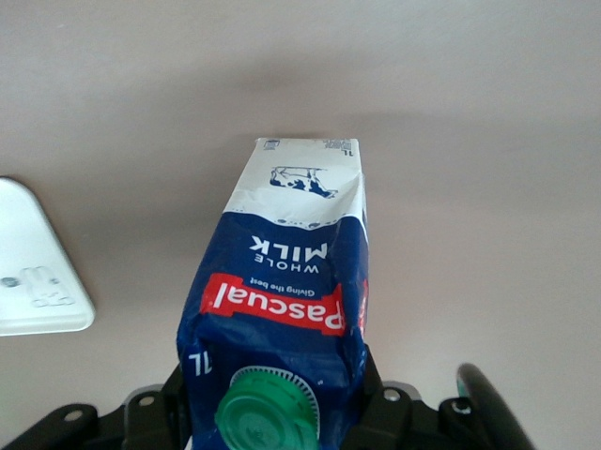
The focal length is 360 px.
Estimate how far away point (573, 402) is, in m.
0.482
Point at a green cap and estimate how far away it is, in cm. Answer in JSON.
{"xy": [266, 412], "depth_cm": 10.7}
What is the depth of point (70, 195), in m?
0.407
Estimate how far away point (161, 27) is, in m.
0.317
